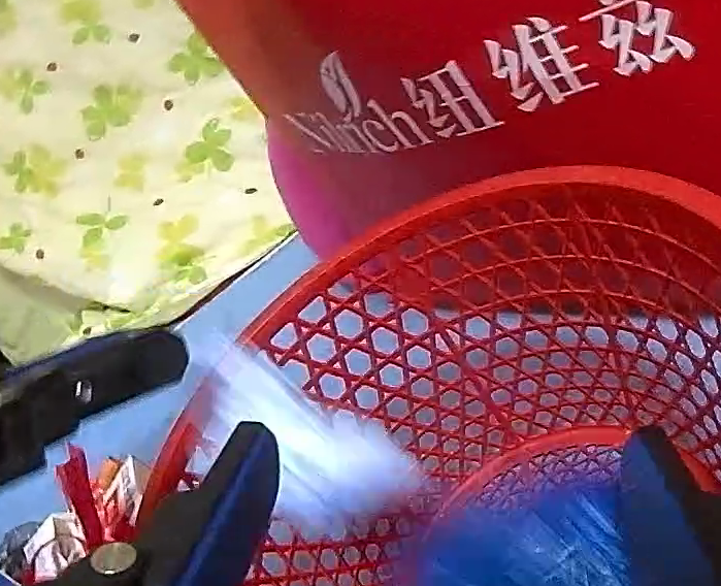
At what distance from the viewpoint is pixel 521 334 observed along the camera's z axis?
279 millimetres

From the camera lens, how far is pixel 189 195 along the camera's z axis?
1040 mm

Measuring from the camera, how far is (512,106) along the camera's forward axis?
0.817 ft

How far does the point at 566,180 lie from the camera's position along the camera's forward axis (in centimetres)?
22.3

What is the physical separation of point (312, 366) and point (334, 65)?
0.138m

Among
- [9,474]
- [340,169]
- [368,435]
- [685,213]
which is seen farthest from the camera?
[340,169]

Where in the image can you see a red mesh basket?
(537, 186)

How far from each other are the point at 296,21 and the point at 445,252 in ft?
0.408

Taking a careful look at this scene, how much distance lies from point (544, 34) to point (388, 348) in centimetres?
15.4

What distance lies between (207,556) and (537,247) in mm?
198

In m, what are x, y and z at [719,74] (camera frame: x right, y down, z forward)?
(0.130, -0.080, 0.196)

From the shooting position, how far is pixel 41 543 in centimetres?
46.2

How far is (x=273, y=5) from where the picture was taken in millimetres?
268

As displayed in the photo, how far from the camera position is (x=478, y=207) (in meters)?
0.253

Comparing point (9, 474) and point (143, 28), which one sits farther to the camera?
point (143, 28)

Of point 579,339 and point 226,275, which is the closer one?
point 579,339

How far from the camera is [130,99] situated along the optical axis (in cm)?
106.5

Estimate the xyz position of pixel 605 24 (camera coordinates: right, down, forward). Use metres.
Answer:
(0.087, -0.098, 0.203)
